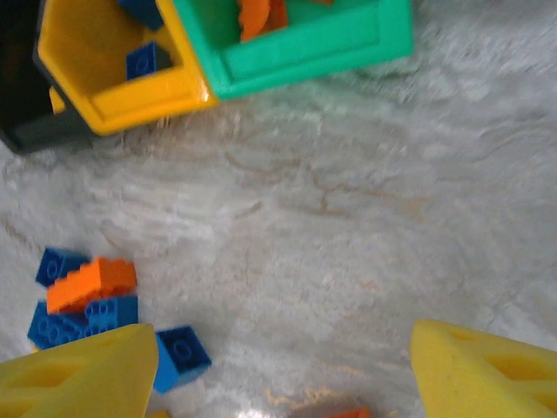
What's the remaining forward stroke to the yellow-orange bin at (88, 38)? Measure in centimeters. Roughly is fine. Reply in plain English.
The approach depth from the fingertips to the yellow-orange bin at (88, 38) is about 23 cm.
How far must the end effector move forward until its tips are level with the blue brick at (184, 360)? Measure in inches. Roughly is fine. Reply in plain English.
Projected onto the approach axis, the distance from the fingertips to the blue brick at (184, 360) comes to 3 in.
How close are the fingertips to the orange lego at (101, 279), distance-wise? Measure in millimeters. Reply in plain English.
The distance separating the orange lego at (101, 279) from the fingertips is 197 mm.
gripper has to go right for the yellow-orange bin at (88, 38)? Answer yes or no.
No
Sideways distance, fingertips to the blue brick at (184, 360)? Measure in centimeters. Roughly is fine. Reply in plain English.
Lining my fingers up with the blue brick at (184, 360) takes a sideways move of 6 cm left.
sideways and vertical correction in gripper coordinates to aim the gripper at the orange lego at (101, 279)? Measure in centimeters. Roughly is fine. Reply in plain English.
Aligning the claw with the orange lego at (101, 279) in the tool frame takes 13 cm left and 8 cm down.
